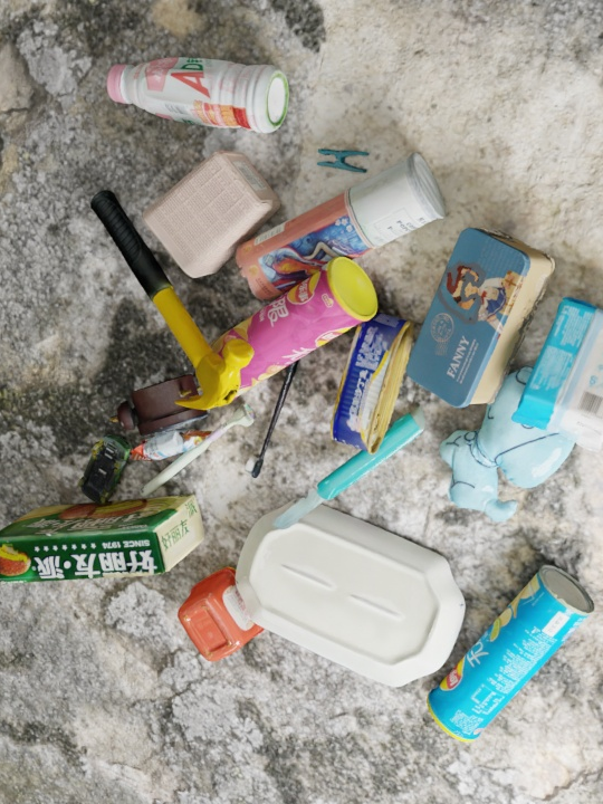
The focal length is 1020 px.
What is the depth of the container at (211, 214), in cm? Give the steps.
Edges: (167, 253), (259, 173)
Real size parallel to the image plane ≈ 13.0 cm
Size in pixels = √((259 - 167)² + (253 - 173)²) = 122 px
Depth = focal length · real size / size in pixels = 1020 · 13.0 / 122 = 108.7 cm
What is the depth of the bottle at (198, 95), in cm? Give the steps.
Edges: (106, 78), (288, 102)
Real size parallel to the image plane ≈ 19.5 cm
Size in pixels = √((288 - 106)² + (102 - 78)²) = 184 px
Depth = focal length · real size / size in pixels = 1020 · 19.5 / 184 = 108.1 cm
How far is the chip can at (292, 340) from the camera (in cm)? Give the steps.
Edges: (189, 402), (375, 291)
Real size parallel to the image plane ≈ 23.1 cm
Size in pixels = √((375 - 189)² + (402 - 291)²) = 217 px
Depth = focal length · real size / size in pixels = 1020 · 23.1 / 217 = 108.6 cm
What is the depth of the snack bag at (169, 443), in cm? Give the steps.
Edges: (130, 453), (207, 436)
Real size parallel to the image plane ≈ 9.3 cm
Size in pixels = √((207 - 130)² + (453 - 436)²) = 79 px
Depth = focal length · real size / size in pixels = 1020 · 9.3 / 79 = 120.1 cm
